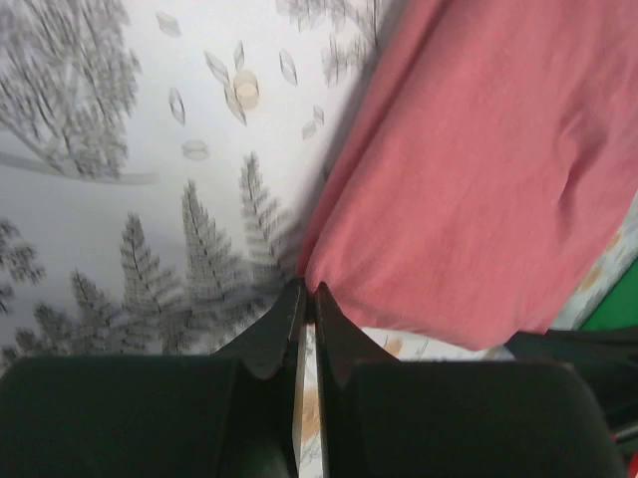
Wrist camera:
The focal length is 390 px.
Question: Does the spot at pixel (341, 150) appear deeper in the image than the spot at pixel (365, 432)? True or false?
Answer: True

Question: Please tell me the depth of the spot at pixel (380, 73) as seen from the camera.
Answer: 12.5 cm

Question: Which is the far one, the spot at pixel (610, 262) or the spot at pixel (444, 207)?
Answer: The spot at pixel (610, 262)

Question: Is the camera more than 8.1 cm away from the spot at pixel (499, 90)? True or false?
Answer: True

Question: Can you tell how far the spot at pixel (473, 132) is from the camera?
Answer: 15.6 cm

Question: If you stretched a string from the spot at pixel (365, 432) straight to the spot at pixel (499, 90), how long would it be?
Answer: 16.1 cm

